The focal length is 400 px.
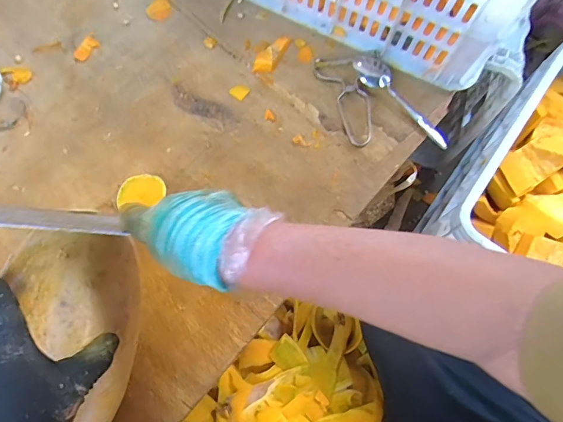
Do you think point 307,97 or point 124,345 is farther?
point 307,97

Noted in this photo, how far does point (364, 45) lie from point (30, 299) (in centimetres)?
49.3

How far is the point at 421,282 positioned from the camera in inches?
9.65

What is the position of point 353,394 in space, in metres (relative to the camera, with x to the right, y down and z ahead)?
(0.089, 0.226, 0.484)

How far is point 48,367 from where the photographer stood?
0.930 feet

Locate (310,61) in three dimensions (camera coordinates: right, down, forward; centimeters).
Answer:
(3.8, -20.1, 54.1)

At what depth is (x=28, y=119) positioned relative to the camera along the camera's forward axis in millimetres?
501

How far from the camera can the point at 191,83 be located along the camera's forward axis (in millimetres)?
530

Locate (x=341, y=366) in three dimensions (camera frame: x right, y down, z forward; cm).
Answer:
(7.6, 19.8, 49.8)

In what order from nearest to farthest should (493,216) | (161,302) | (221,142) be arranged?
(161,302) < (221,142) < (493,216)

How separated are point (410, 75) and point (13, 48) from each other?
0.531 metres

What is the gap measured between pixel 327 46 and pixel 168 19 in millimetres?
220

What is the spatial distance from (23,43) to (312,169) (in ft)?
1.382

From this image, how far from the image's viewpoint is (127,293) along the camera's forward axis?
1.217 ft

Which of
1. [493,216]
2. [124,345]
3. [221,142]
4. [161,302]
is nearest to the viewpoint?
[124,345]

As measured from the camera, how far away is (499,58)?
0.559m

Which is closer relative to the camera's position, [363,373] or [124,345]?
[124,345]

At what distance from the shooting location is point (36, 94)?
513 millimetres

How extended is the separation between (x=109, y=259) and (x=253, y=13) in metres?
0.393

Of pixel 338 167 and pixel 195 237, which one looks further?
pixel 338 167

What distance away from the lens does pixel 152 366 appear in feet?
1.399

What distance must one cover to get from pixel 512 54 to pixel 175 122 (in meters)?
0.468

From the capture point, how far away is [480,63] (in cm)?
50.5
